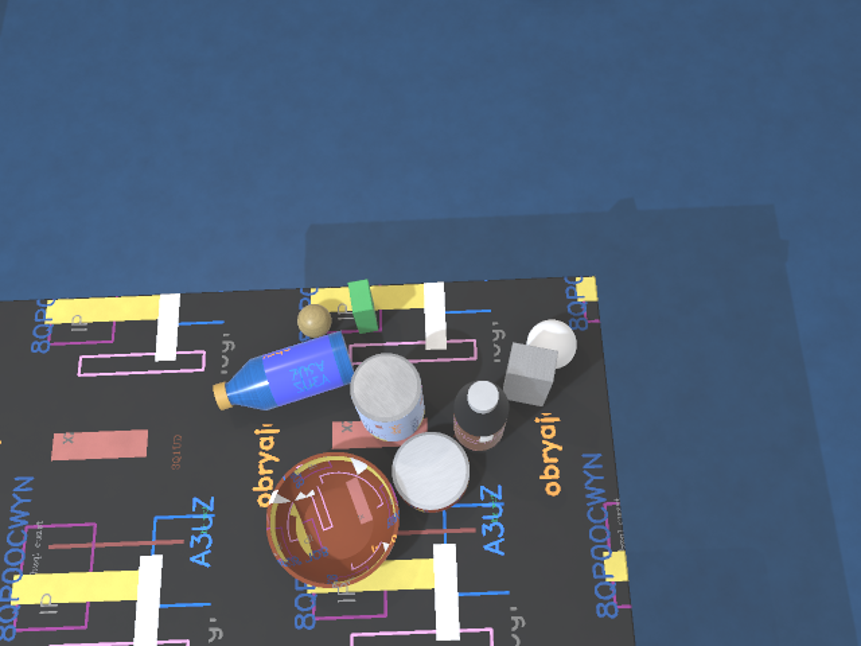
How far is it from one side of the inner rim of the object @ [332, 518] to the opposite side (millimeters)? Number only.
132

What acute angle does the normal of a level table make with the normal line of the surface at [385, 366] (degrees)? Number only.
0

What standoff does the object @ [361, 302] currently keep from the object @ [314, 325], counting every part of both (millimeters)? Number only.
29

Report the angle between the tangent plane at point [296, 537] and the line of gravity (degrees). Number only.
43

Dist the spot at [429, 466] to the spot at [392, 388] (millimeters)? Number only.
108

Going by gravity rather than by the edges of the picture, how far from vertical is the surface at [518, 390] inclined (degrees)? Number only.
0

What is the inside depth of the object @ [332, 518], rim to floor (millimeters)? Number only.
49

